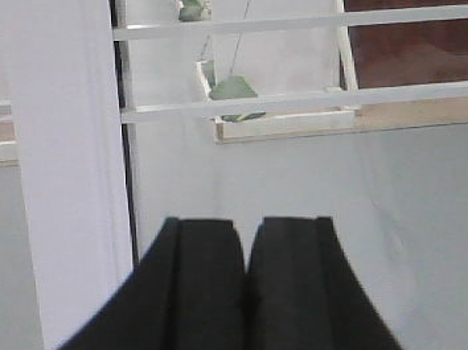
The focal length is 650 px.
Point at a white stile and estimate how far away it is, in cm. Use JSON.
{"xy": [61, 71], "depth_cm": 49.0}
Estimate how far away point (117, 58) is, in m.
0.51
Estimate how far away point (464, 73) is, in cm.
54.0
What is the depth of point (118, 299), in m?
0.09
